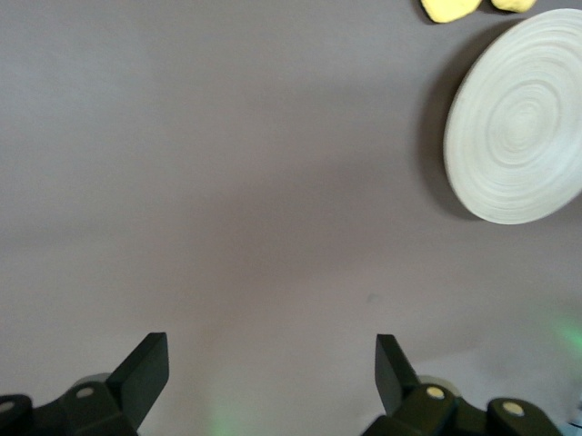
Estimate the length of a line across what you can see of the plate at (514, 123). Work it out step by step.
Actual size ≈ 28.4 cm
Opposite edges: (512, 27), (512, 223)
Size in pixels = 223 - 27 = 196 px
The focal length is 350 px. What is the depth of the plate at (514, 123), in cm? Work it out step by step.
Depth = focal length × actual size / size in pixels = 350 × 28.4 / 196 = 50.7 cm
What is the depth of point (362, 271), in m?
0.583
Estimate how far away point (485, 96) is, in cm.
49.8
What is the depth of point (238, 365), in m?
0.596
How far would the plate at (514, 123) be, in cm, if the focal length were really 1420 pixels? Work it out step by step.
Depth = focal length × actual size / size in pixels = 1420 × 28.4 / 196 = 205.8 cm
